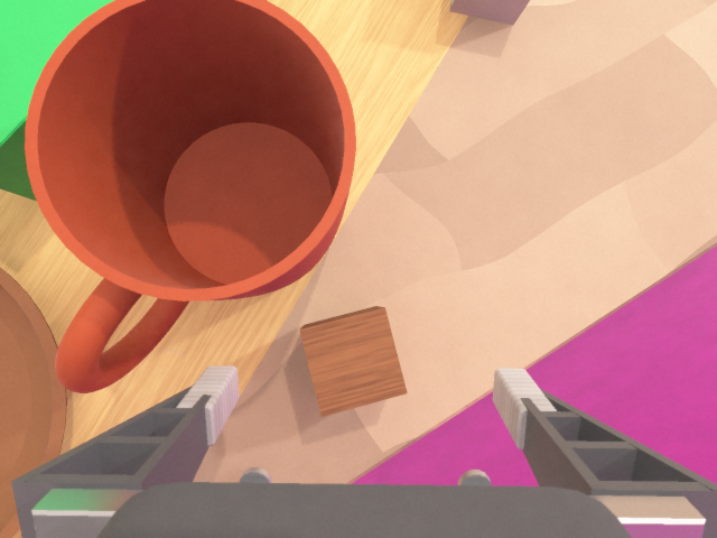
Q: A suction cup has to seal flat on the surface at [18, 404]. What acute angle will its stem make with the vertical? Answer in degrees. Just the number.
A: 0
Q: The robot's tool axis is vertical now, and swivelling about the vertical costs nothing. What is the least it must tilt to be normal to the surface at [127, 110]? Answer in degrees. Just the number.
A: 89
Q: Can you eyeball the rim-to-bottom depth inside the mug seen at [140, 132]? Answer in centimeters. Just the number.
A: 7.6
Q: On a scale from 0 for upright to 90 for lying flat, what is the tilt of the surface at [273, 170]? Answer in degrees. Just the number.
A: 90
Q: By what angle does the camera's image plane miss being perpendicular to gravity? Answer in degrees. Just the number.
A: 5
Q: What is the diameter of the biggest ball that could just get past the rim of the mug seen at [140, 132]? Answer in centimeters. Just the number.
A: 7.0
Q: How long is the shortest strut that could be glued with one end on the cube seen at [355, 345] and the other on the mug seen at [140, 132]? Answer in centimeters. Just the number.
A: 1.5
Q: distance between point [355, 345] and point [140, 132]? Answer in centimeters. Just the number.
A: 10.0
